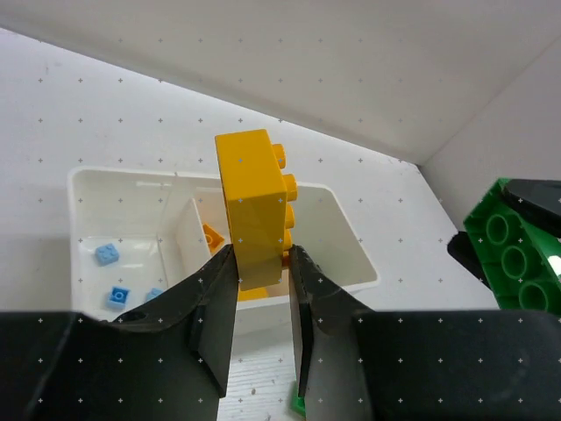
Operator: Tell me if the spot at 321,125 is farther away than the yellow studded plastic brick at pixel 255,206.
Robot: Yes
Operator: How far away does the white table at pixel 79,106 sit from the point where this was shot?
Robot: About 440 mm
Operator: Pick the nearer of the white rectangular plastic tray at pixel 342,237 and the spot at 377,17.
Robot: The white rectangular plastic tray at pixel 342,237
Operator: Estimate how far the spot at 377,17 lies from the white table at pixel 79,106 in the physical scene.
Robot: About 488 mm
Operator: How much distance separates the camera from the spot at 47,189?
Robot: About 348 mm
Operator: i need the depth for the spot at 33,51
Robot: About 464 mm
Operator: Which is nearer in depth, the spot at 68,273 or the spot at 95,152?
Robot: The spot at 68,273
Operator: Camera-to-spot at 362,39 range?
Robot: About 606 mm
